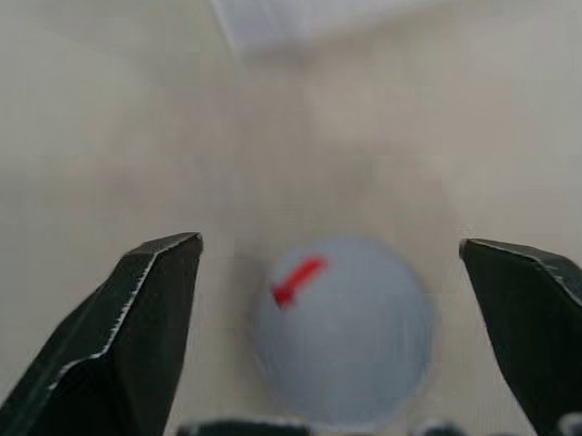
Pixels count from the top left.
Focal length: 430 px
<question>How far back from the lens is the spot at (189,261) in cm? Tell me briefly.</question>
<answer>About 9.3 centimetres.</answer>
<question>Please give distance of the spot at (327,196) from the spot at (542,425). (in cm) Answer in a sentence.</question>
<answer>I'd say 8.0 centimetres.</answer>
<question>Estimate the camera's range to the spot at (392,169). (in cm) Tell me briefly.</question>
<answer>13.5 centimetres or so.</answer>
